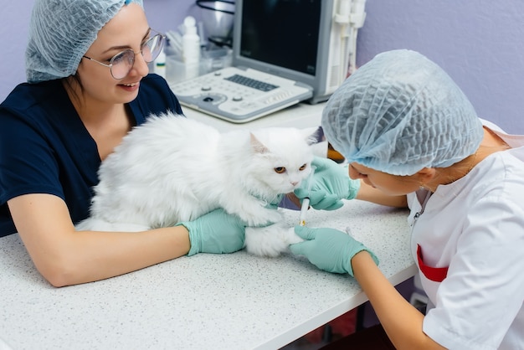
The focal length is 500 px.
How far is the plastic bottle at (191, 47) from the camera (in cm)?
220.5
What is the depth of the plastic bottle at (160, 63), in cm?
211.5
